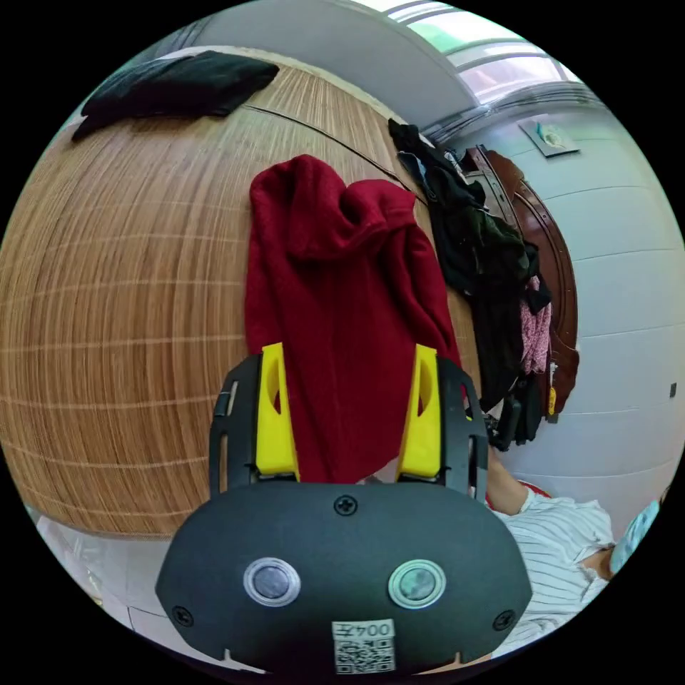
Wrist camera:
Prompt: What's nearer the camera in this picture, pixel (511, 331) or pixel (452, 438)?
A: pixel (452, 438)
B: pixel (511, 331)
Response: A

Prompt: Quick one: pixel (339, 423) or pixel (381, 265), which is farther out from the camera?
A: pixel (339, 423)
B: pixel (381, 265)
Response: B

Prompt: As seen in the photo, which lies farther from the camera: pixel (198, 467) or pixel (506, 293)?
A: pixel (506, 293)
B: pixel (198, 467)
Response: A

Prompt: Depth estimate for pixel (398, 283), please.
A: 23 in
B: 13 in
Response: B

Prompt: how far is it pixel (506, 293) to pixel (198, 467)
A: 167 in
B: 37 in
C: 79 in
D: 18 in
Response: B

